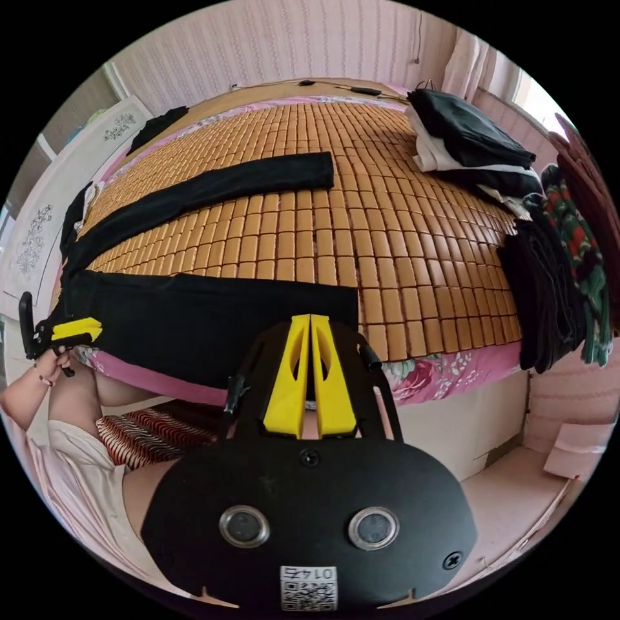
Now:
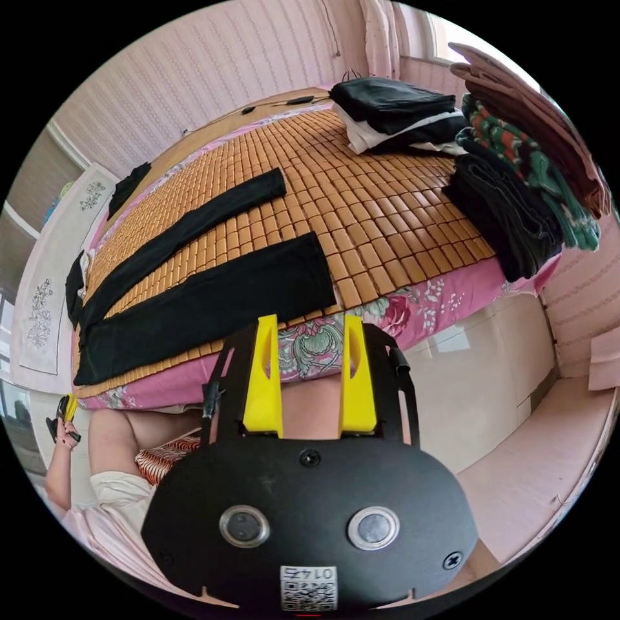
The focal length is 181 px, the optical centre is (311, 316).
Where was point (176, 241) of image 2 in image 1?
[184, 202]
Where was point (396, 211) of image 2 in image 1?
[450, 258]
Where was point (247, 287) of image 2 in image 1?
[255, 294]
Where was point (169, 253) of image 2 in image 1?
[173, 214]
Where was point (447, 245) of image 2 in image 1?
[487, 316]
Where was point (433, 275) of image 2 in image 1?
[465, 348]
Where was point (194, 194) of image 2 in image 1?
[222, 152]
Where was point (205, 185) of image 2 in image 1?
[237, 145]
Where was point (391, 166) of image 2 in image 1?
[454, 200]
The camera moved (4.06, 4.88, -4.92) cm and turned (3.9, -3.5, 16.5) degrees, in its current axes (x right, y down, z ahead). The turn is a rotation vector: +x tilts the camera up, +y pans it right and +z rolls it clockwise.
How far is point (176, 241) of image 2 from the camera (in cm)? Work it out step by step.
Match in image 1: (184, 202)
Lens distortion: too large to triangulate
Depth by eye: about 32.4 cm
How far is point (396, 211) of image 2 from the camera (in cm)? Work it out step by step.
Match in image 1: (450, 258)
Lens distortion: too large to triangulate
Depth by eye: about 24.9 cm
